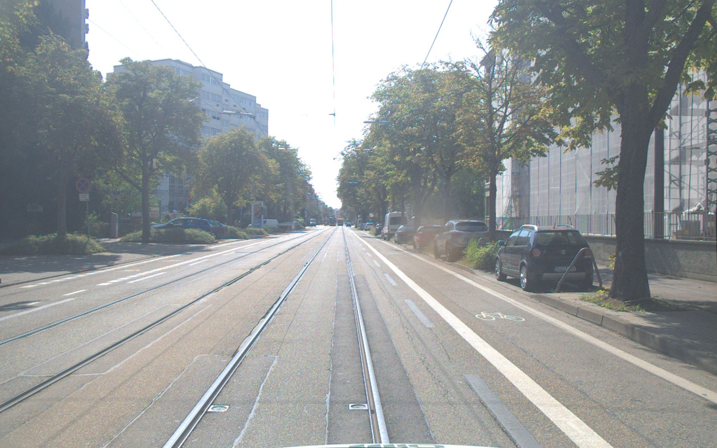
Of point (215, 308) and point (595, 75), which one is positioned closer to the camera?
point (215, 308)

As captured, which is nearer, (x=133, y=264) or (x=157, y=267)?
(x=157, y=267)

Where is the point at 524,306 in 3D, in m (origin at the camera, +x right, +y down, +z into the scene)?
(3.07, 1.57, 11.57)

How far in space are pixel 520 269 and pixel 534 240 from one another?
943 mm

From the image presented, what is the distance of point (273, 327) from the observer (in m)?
8.71

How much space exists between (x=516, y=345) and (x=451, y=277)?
9.32 m

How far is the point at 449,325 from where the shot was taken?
8959 mm

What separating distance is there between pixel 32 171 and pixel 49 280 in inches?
886

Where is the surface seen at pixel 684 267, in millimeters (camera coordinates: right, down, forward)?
(8616, 1209, 16245)

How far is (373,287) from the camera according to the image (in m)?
13.9

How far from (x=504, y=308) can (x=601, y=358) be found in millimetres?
3860

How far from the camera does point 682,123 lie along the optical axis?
24.3 meters

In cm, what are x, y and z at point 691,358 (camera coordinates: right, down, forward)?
(402, 162, 742)

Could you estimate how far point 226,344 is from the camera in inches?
298

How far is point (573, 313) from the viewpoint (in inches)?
429

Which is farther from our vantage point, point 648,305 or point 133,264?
point 133,264

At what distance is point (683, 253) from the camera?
1627 cm

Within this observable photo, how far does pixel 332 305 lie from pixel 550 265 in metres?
6.04

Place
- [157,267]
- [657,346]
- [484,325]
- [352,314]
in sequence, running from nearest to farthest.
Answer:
1. [657,346]
2. [484,325]
3. [352,314]
4. [157,267]

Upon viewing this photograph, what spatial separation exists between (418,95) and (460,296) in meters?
19.1

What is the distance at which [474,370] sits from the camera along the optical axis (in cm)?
648

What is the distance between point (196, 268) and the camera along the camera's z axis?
735 inches

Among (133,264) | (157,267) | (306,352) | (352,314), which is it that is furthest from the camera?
(133,264)
